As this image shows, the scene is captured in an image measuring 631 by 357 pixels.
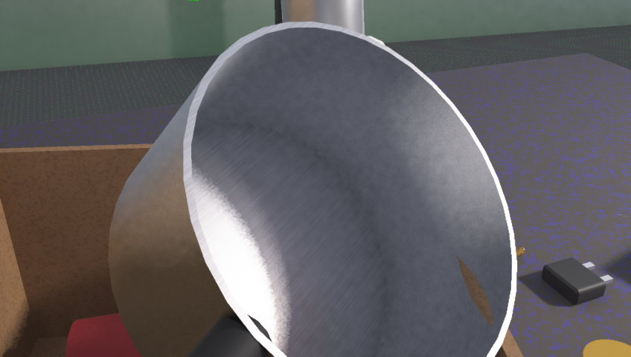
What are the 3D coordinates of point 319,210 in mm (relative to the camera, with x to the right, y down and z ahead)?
(2, 19, 364)

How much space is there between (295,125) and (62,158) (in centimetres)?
18.3

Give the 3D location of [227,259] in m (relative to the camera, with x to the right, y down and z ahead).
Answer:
(-0.044, 0.041, 0.318)

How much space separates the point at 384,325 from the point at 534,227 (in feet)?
1.22

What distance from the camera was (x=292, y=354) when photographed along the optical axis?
31.7cm

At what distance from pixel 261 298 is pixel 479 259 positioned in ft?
0.36

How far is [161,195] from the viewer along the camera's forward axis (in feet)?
0.77

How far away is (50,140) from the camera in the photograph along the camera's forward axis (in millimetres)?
858

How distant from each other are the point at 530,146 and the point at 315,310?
23.79 inches

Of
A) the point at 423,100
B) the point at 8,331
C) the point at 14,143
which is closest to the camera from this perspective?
the point at 423,100

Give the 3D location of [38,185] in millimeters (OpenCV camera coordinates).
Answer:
(-197, 5, 448)

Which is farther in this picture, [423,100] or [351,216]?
[351,216]

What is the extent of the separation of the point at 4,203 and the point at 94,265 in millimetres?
79

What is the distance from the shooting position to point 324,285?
345 millimetres

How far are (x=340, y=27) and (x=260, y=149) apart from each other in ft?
0.31

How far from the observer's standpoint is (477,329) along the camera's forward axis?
28.8 centimetres

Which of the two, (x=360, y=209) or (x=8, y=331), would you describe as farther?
(x=8, y=331)

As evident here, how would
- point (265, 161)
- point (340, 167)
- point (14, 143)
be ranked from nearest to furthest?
point (265, 161), point (340, 167), point (14, 143)

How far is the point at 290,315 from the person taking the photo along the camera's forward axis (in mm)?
325

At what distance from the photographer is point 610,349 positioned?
0.981 ft

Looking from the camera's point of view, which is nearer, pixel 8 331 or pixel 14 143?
pixel 8 331

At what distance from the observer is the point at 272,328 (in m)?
0.32

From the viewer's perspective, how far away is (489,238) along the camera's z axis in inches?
12.35
